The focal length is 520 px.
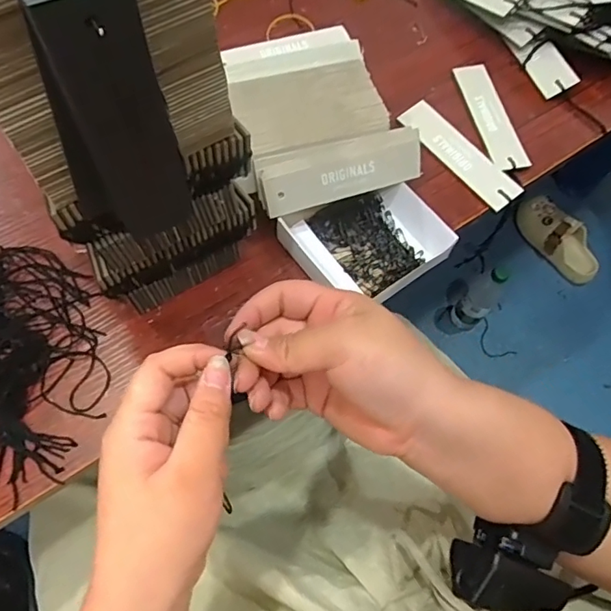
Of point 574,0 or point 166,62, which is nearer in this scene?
point 166,62

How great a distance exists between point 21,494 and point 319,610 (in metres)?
0.22

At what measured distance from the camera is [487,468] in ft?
0.87

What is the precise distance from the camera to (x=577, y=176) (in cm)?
139.9

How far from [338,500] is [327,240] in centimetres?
25.4

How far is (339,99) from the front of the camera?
40.4cm

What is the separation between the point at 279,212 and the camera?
1.285 feet

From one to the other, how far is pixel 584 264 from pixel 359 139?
1067mm

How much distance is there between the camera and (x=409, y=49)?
538mm

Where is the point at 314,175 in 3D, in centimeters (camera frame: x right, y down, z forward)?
(0.7, -9.8, 39.2)

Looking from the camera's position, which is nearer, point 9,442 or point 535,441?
point 535,441

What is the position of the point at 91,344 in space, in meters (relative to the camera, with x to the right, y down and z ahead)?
(-0.155, 0.028, 0.375)

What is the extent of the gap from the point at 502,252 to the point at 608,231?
1.124 feet

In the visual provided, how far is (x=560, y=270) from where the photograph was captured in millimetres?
1278

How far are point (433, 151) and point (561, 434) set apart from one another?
28.0 centimetres

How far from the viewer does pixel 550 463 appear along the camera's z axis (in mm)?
274

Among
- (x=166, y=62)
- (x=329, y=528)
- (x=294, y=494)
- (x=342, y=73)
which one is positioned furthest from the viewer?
(x=294, y=494)

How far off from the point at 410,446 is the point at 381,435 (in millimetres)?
17

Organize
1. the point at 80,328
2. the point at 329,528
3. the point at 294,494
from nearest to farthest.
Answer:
the point at 80,328 → the point at 329,528 → the point at 294,494

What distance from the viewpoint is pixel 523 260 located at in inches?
50.36

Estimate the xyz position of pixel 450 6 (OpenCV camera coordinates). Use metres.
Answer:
(0.154, -0.318, 0.552)

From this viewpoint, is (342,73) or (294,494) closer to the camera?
(342,73)

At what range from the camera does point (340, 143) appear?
39.4 centimetres
